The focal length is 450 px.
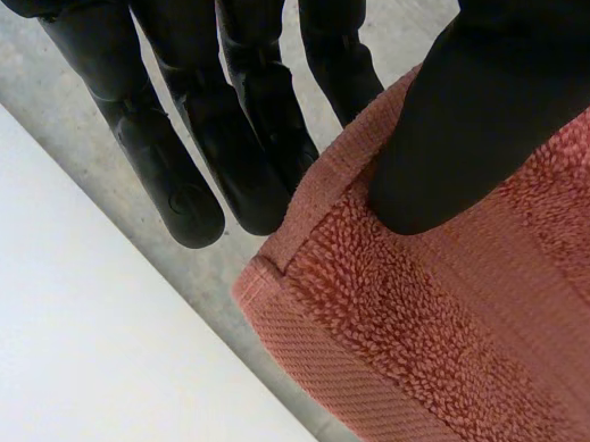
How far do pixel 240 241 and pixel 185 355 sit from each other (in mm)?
188

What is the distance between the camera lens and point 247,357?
2.323ft

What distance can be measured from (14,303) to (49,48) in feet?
1.365

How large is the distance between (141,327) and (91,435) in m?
0.163

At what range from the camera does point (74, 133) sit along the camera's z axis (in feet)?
2.362

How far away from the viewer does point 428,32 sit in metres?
0.681

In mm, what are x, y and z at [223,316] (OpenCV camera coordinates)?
(-113, 152, 709)

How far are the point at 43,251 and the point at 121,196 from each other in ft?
0.483

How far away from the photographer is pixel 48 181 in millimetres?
705

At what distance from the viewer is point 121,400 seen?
20.46 inches

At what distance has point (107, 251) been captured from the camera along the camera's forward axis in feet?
2.270

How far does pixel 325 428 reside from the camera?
2.298 feet

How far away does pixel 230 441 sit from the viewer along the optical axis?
0.558m

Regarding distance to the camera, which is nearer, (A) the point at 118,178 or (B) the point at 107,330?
(B) the point at 107,330

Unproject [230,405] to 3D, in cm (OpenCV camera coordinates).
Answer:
(-8.9, 25.5, 61.0)

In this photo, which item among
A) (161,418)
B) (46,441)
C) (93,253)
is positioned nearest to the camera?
(46,441)

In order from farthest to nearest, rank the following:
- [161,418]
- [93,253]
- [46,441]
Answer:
[93,253]
[161,418]
[46,441]

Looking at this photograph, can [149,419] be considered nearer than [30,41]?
Yes

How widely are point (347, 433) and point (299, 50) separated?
609 millimetres

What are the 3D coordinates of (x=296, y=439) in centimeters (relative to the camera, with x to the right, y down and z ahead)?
(0.2, 32.5, 64.8)

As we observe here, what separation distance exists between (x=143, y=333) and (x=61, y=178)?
0.955ft

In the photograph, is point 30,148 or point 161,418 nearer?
point 161,418

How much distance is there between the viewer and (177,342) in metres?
0.634
